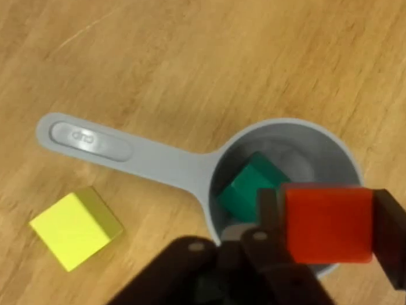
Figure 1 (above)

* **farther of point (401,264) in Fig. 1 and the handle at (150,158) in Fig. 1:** The handle at (150,158) in Fig. 1
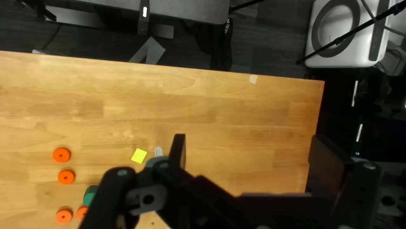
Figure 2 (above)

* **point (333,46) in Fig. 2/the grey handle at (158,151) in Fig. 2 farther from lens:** Point (333,46) in Fig. 2
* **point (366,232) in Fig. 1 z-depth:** 15.3 cm
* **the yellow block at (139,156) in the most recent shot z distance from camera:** 59.4 cm
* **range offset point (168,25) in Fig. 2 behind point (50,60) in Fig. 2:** 81.7 cm
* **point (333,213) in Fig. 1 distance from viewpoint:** 15.2 cm
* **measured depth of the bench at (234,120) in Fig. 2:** 68.1 cm
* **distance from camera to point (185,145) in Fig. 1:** 27.3 cm
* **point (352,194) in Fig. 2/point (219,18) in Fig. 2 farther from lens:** Point (219,18) in Fig. 2
